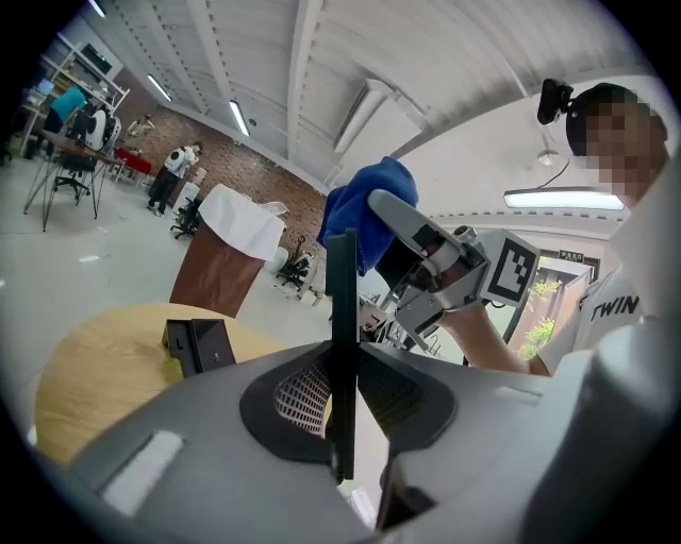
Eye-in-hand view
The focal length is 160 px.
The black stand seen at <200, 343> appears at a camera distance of 21 centimetres.
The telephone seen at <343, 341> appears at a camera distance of 10 centimetres.
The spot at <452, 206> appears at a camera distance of 244 centimetres.
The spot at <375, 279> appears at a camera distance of 417 centimetres.
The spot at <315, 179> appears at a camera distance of 431 centimetres.
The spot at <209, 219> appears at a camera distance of 60 centimetres.
